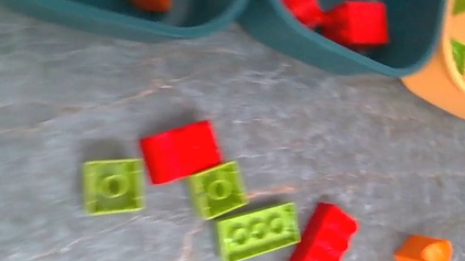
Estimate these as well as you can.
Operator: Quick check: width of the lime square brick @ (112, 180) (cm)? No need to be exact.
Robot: 3 centimeters
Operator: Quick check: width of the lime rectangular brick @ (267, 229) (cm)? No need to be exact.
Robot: 3 centimeters
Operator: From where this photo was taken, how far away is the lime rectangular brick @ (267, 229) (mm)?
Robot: 321 millimeters
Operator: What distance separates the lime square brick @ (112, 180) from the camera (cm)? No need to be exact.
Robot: 26 centimeters
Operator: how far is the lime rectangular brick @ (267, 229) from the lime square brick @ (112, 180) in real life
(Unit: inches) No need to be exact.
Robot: 5 inches
